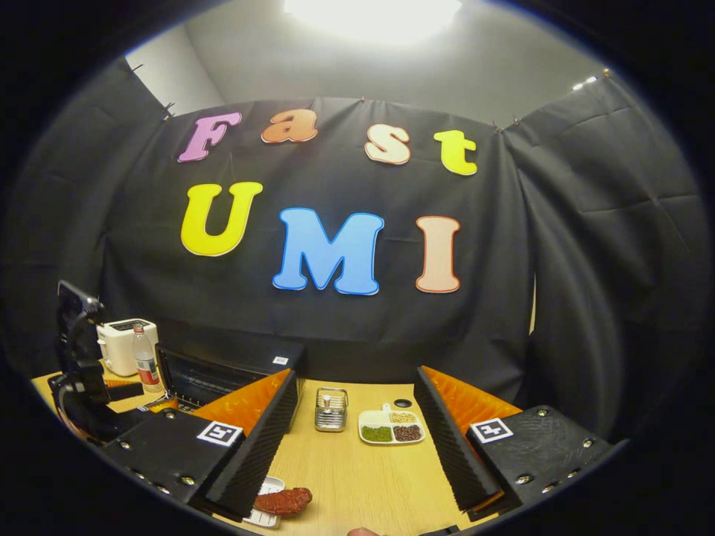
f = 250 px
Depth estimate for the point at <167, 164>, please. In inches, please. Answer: About 29 inches
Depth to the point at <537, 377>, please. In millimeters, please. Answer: About 603 millimeters
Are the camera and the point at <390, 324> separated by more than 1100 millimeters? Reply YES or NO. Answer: NO
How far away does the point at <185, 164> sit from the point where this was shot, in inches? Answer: About 30 inches
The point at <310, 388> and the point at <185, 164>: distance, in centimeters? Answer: About 113 centimeters
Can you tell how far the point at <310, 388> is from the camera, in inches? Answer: About 26 inches
